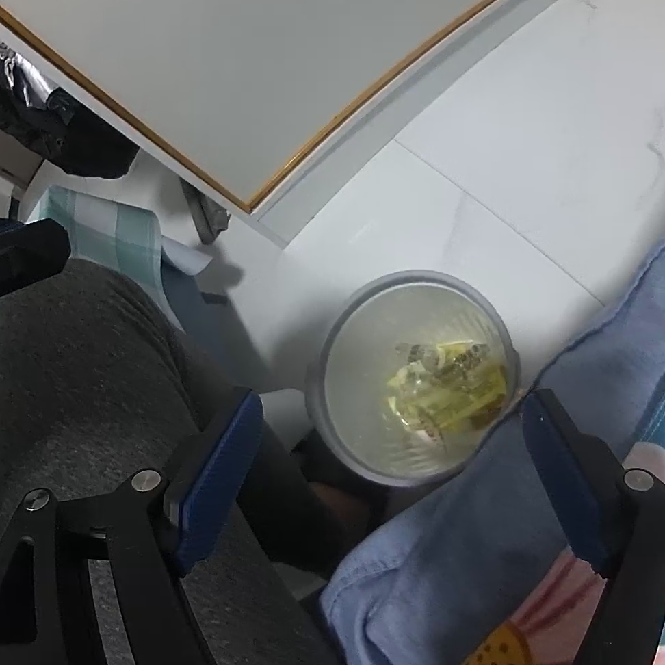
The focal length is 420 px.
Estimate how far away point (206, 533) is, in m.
0.067
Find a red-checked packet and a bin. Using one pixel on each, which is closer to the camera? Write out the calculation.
Red-checked packet: pixel (433, 428), depth ≈ 51.6 cm
Bin: pixel (339, 355), depth ≈ 43.9 cm
Compare the depths: 43.9 < 51.6
Closer to the camera: bin
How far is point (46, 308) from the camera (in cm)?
18.0
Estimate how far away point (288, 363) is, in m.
0.714
